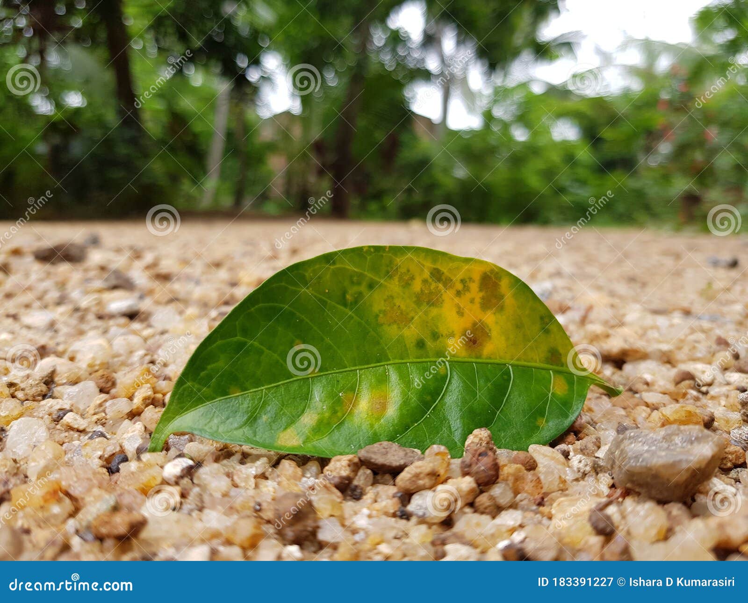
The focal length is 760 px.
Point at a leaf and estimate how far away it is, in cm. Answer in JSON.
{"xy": [382, 359], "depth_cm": 14.3}
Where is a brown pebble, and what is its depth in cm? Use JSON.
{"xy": [388, 457], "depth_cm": 13.8}
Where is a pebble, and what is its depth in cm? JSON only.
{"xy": [665, 461], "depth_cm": 12.7}
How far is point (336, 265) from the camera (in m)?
0.139
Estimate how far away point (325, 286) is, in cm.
14.0
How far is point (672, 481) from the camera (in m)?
0.127
